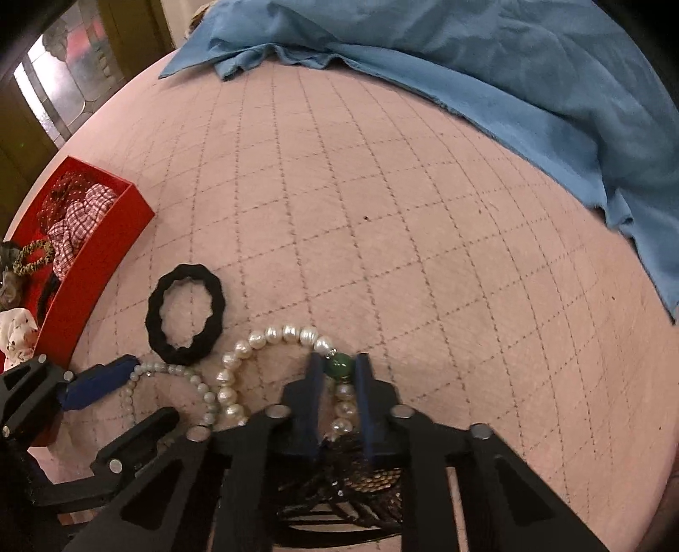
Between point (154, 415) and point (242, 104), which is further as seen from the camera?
point (242, 104)

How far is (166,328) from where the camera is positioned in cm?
12.8

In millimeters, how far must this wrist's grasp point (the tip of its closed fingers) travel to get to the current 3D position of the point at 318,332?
20

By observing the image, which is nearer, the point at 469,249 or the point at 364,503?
the point at 364,503

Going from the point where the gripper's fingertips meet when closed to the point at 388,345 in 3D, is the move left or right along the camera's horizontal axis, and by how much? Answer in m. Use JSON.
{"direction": "right", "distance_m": 0.026}

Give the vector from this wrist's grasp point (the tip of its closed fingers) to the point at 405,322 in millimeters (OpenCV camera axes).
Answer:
(36, -22, 2)

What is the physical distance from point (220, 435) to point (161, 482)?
26 millimetres

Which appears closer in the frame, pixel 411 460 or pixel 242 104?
pixel 411 460

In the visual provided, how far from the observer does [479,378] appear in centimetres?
12.0

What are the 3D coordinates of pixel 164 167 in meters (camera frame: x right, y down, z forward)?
(-0.155, -0.115, 0.178)

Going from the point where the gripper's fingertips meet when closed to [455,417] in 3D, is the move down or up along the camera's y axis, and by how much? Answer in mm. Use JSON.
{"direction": "down", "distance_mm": 27}

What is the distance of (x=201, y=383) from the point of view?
0.118 meters

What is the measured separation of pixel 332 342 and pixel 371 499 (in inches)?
3.17

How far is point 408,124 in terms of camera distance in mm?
194

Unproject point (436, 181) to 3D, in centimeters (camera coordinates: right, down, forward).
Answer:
(7.4, -8.1, 16.6)

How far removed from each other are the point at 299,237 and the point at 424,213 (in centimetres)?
8.1

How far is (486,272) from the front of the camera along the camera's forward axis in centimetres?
14.1

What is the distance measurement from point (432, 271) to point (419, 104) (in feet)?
0.667

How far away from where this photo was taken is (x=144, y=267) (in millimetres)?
143

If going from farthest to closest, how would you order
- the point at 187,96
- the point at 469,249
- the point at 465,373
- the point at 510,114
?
the point at 187,96, the point at 510,114, the point at 469,249, the point at 465,373

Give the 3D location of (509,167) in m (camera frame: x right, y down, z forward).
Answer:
(0.161, -0.117, 0.179)

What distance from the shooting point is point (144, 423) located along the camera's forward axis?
91mm

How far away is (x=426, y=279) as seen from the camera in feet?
0.458

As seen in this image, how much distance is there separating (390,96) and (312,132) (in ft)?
0.371

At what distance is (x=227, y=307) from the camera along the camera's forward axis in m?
0.134

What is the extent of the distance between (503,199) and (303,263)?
16.1 cm

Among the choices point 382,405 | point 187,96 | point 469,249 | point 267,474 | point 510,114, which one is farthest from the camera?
point 187,96
